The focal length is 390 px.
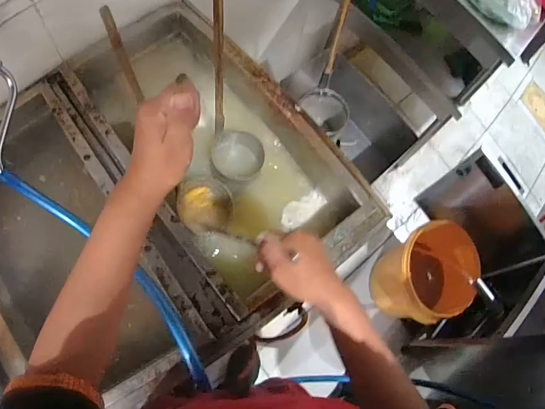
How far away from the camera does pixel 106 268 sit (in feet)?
1.053

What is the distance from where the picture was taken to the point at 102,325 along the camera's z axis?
1.036 ft

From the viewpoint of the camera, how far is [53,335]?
300 mm

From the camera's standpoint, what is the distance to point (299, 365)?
1314 mm

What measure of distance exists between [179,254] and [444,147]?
1576 millimetres

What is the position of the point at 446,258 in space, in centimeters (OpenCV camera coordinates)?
(65.3, 19.0, 134.0)

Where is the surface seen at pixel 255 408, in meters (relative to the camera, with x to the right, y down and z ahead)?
(-0.005, 0.144, 0.254)

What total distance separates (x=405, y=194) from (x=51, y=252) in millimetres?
1369

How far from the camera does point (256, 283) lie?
1.900 feet

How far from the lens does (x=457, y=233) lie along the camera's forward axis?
53.98 inches

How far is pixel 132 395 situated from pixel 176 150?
0.400 metres

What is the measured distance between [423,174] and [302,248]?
54.88 inches

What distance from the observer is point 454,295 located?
1.200 meters

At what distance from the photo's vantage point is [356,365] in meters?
0.395

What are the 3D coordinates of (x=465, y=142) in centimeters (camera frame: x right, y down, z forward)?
(100.1, -30.0, 180.8)

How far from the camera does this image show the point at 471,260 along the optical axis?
1245mm
